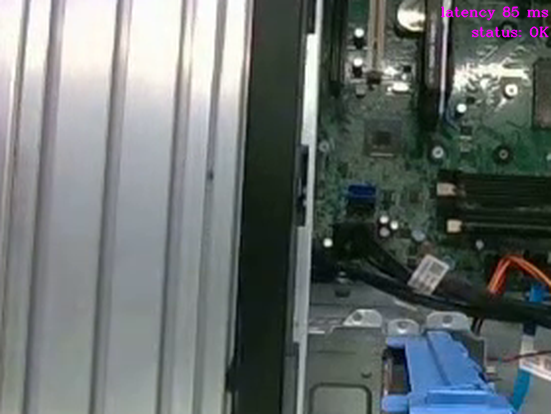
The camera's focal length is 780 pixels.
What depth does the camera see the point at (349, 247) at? 444 mm.
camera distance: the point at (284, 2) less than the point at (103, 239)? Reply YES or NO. YES.
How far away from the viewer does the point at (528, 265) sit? 404 mm.
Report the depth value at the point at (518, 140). 448 mm.
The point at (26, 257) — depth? 495 mm.
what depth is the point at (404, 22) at 458 mm.
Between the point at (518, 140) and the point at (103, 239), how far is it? 256 mm.
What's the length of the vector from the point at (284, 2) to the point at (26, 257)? 263 mm.
